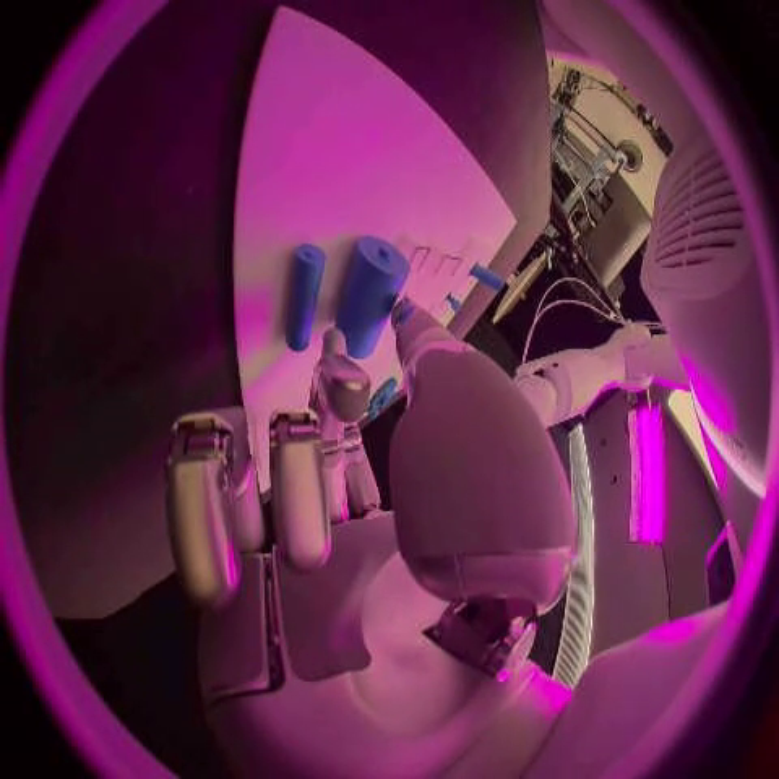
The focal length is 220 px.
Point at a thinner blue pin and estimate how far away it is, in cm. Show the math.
Pixel: (304, 294)
Edge pixels: (298, 351), (310, 243)
Span in the image = √((310 - 298)² + (351 - 243)²) = 109 px
True span ≈ 5.0 cm
Depth = focal length · true span / span in the image = 220 · 5.0 / 109 = 10.1 cm
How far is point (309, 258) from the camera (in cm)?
8.9
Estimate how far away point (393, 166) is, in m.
0.09
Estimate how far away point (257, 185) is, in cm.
5.9
